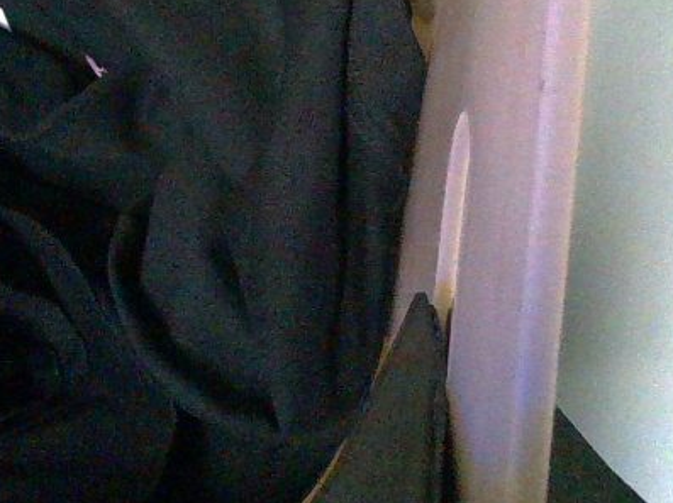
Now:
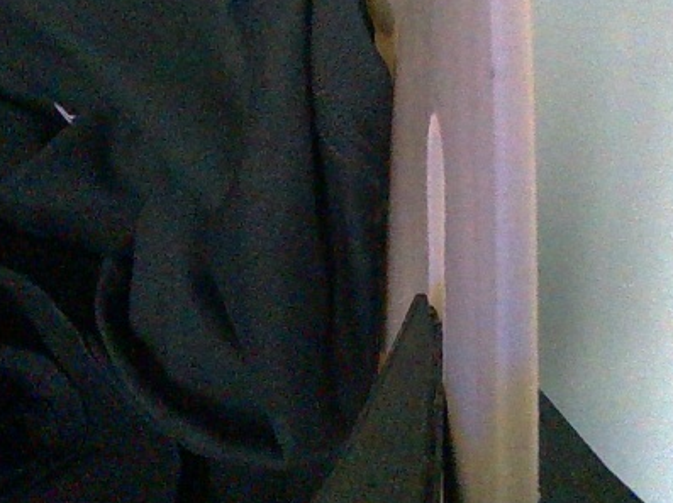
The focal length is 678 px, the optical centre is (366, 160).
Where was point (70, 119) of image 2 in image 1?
[99, 73]
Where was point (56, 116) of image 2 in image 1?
[86, 68]
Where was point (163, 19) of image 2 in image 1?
out of view
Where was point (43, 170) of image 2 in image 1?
[72, 118]
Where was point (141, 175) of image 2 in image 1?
[164, 129]
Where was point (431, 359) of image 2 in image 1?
on the gripper
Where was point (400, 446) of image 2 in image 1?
on the gripper
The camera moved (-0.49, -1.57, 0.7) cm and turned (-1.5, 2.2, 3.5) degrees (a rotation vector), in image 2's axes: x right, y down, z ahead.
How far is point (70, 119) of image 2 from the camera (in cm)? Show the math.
Same point in image 1: (99, 73)
Lens distortion: small
Without the rotation = (99, 73) rotated by (1.5, -2.2, -3.5) degrees = (62, 71)
Shift in y = 71 - 119 = -48 px
Pixels from centre = 71 - 160 = -89 px
Depth = (focal length * move down - pixels from centre * move ahead) / shift = (678 * (-1.57) - (-89) * 0.7) / (-48) = (-1064.46 - (-62.3)) / (-48) = -1002.16 / (-48) = 20.9 cm
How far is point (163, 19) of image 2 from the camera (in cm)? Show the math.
Same point in image 1: out of view, so can't triangulate
Estimated depth ~ 19.7 cm
